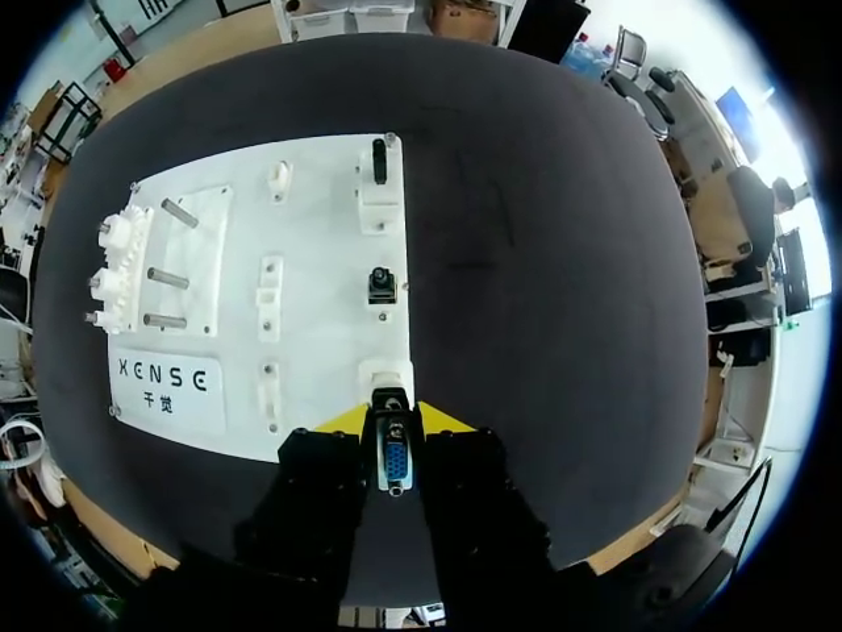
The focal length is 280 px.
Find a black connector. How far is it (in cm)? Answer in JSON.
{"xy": [379, 161], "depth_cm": 14.8}
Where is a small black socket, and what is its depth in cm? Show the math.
Pixel: (383, 282)
Edges: (382, 267), (382, 303)
Size in pixels = 303 - 267 = 36 px
Actual size ≈ 2.1 cm
Depth = focal length * actual size / size in pixels = 280 * 2.1 / 36 = 16.3 cm
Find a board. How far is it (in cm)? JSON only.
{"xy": [317, 237], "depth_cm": 18.3}
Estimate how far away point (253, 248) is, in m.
0.178
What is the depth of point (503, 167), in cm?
21.2
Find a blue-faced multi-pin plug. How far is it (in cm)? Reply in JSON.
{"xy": [392, 464], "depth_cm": 9.3}
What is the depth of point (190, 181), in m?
0.179
